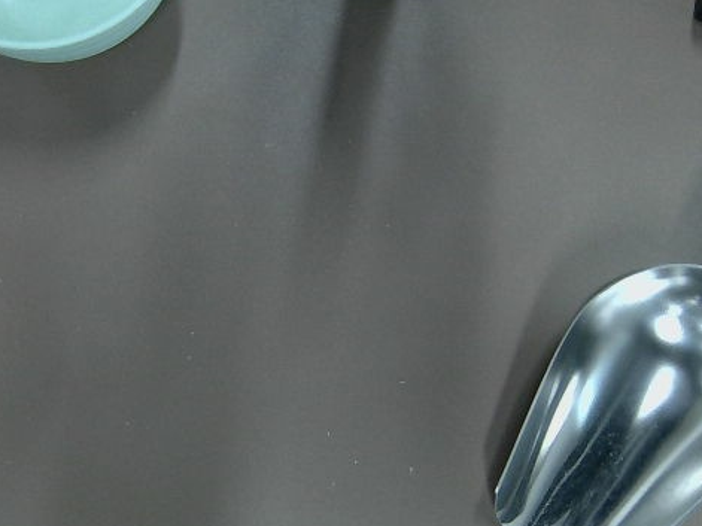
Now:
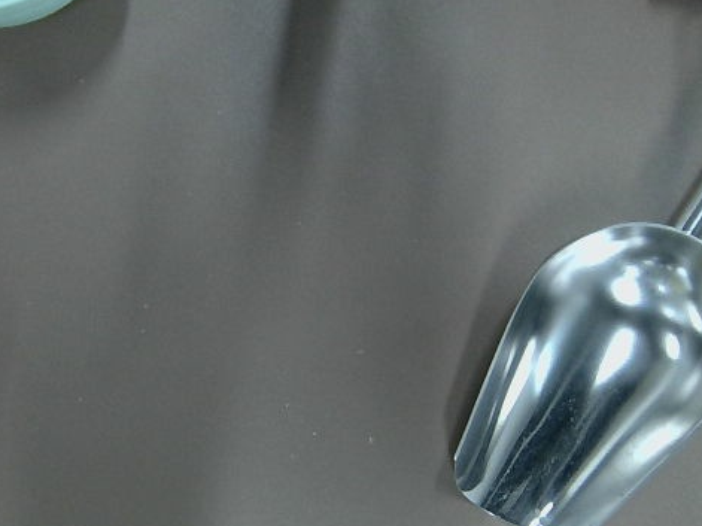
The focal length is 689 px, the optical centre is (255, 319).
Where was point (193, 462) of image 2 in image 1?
[235, 487]
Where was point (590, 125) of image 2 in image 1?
[633, 162]
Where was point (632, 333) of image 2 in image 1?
[674, 370]
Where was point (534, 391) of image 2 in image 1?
[576, 425]
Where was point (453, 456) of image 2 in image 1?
[494, 489]
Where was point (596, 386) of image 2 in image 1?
[637, 422]
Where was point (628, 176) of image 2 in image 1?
[670, 213]
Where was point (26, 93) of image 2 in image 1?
[80, 124]
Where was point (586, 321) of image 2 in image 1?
[628, 357]
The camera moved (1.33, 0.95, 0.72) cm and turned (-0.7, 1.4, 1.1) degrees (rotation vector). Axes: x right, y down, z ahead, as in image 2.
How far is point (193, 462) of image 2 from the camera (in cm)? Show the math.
Same point in image 1: (235, 487)
Lens distortion: small
With the camera's turn undone = (235, 487) rotated by (0.7, -1.4, -1.1) degrees = (221, 479)
Shift in x = 221 - 193 = 28 px
Pixels from centre = 221 - 255 = -34 px
Depth = (focal length * move right - pixels from centre * move ahead) / shift = (689 * 1.33 - (-34) * 0.72) / 28 = (916.37 - (-24.48)) / 28 = 940.85 / 28 = 33.6 cm
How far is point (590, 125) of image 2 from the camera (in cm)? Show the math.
Same point in image 1: (633, 162)
Lens distortion: small
With the camera's turn undone = (633, 162) rotated by (0.7, -1.4, -1.1) degrees = (609, 148)
Shift in y = 148 - 125 = 23 px
Pixels from centre = 148 - 319 = -171 px
Depth = (focal length * move down - pixels from centre * move ahead) / shift = (689 * 0.95 - (-171) * 0.72) / 23 = (654.55 - (-123.12)) / 23 = 777.67 / 23 = 33.8 cm
